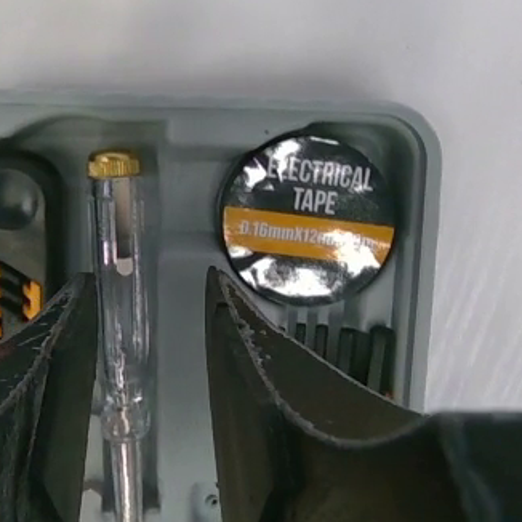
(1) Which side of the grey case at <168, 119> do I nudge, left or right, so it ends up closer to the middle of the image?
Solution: left
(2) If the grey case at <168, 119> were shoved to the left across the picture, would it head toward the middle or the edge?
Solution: the edge
